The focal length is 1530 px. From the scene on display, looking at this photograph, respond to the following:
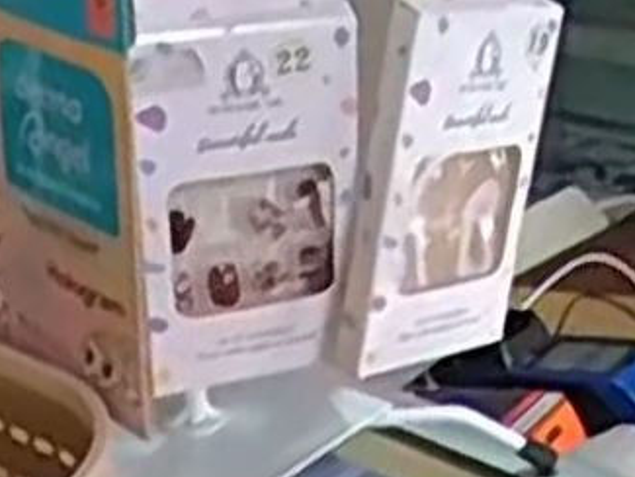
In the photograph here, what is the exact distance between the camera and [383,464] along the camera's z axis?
2.045ft

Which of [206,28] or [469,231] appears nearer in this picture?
[206,28]

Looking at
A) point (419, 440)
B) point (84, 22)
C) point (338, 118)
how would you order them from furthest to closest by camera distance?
point (419, 440), point (338, 118), point (84, 22)

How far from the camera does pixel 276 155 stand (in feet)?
1.512

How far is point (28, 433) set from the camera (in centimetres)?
48.6

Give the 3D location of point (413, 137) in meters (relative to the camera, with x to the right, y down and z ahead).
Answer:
(0.029, -0.030, 0.458)

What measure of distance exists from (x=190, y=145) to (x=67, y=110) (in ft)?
0.122

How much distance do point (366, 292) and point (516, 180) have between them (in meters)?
0.067

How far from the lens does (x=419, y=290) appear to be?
1.621 feet

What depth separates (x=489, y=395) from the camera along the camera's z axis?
1.030m

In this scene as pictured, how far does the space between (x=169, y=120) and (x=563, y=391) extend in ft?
2.118

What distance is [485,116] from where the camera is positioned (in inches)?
18.76

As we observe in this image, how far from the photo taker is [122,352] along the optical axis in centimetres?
44.8

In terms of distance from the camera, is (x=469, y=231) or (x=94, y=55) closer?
(x=94, y=55)

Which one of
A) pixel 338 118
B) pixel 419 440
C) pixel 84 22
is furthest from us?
pixel 419 440

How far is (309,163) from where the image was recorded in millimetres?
468

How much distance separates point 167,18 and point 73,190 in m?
0.057

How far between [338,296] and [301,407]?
0.315 ft

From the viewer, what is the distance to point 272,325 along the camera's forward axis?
489 mm

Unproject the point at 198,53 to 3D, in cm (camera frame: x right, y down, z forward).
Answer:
(-3.4, -5.3, 44.0)

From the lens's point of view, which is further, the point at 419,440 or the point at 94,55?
the point at 419,440

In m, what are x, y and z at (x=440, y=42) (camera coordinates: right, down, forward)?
(0.036, -0.058, 0.452)

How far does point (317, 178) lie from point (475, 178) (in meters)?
0.055
